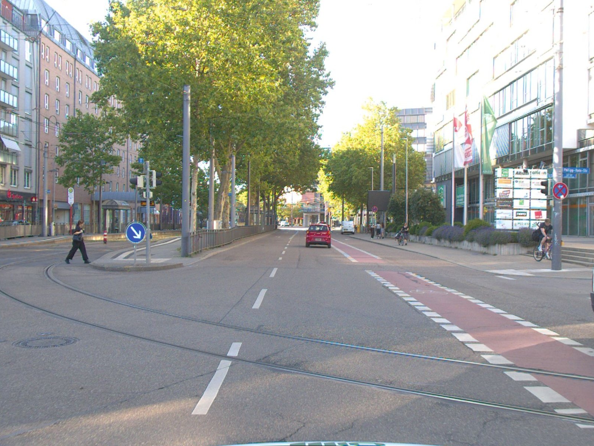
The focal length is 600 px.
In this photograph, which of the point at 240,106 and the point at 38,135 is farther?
the point at 38,135

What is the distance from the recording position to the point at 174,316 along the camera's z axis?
989 centimetres

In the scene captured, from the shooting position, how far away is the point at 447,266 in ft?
76.7

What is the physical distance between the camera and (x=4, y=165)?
61.7m

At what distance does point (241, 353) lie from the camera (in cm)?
722

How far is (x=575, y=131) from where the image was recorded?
4175 centimetres

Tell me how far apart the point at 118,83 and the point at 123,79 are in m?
0.31

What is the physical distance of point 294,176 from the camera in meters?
76.2

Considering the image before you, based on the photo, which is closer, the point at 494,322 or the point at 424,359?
the point at 424,359

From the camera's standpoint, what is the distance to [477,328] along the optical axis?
29.0 ft

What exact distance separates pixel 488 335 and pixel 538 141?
3972 cm

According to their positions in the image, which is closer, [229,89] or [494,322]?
[494,322]

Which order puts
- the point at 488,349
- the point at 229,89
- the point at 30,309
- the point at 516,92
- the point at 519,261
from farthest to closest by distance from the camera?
the point at 516,92 → the point at 229,89 → the point at 519,261 → the point at 30,309 → the point at 488,349

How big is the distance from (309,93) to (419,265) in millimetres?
28424

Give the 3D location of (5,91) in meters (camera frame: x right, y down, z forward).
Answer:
(-28.84, -12.37, 59.75)

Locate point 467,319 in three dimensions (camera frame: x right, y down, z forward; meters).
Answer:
(2.78, 1.50, 9.77)

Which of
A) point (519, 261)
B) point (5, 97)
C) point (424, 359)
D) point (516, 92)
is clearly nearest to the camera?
point (424, 359)

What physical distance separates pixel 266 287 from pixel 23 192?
198 feet

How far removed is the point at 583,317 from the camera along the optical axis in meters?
10.5

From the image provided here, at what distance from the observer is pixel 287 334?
8381 mm

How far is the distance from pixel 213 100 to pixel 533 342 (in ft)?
65.9

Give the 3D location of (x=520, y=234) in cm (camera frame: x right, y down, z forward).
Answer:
(1106, 53, 2951)

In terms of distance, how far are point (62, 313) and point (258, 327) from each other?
3.70 m
